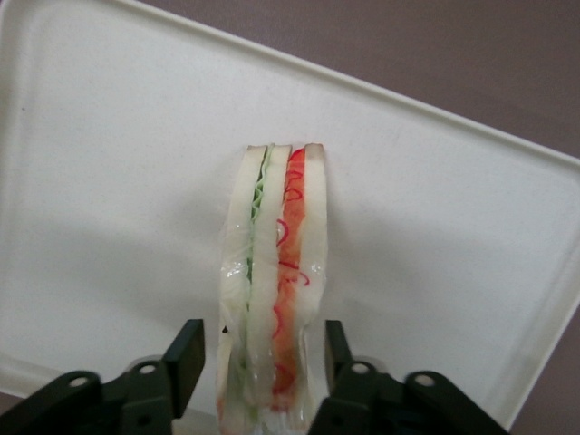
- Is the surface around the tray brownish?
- Yes, it is.
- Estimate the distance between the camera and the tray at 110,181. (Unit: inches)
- ~8.7 inches
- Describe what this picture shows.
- A sandwich in clear wrapping, with green and reddish-orange fillings, lies on a large white tray between the black fingers of a gripper.
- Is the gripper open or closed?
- It's open.
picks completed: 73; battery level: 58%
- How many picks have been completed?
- 73 picks
